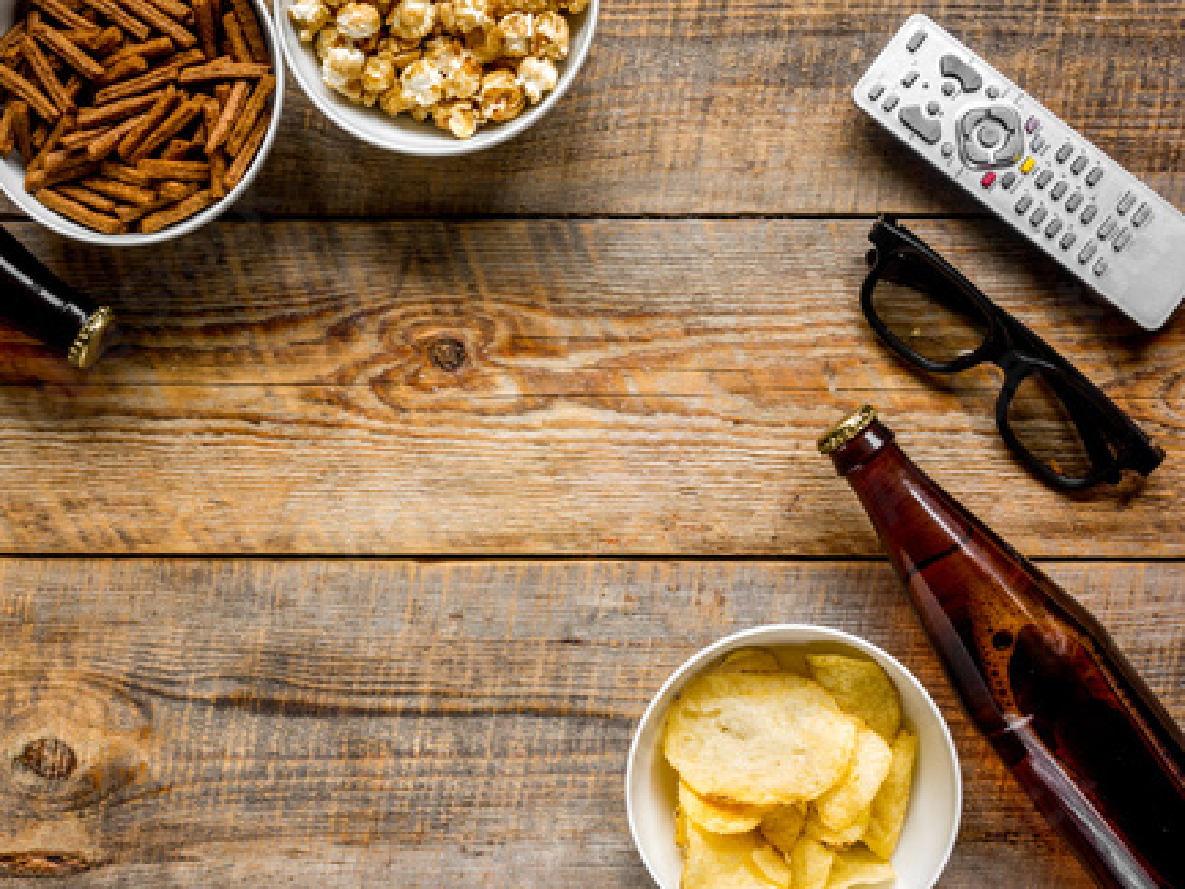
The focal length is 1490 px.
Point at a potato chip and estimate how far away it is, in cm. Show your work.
Location: (759, 737)
Endpoints: (666, 731), (852, 745)
Apparent span = √((852 − 666)² + (745 − 731)²) = 187 px
Actual span ≈ 6.9 cm
Distance = focal length × actual span ÷ apparent span = 1490 × 6.9 ÷ 187 = 55.0 cm
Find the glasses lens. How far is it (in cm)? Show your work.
Location: (926, 310)
Endpoints: (882, 269), (972, 351)
Apparent span = √((972 − 882)² + (351 − 269)²) = 122 px
Actual span ≈ 4.9 cm
Distance = focal length × actual span ÷ apparent span = 1490 × 4.9 ÷ 122 = 59.8 cm
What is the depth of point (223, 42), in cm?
56.3
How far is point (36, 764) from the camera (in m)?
0.619
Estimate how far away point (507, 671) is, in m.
0.611
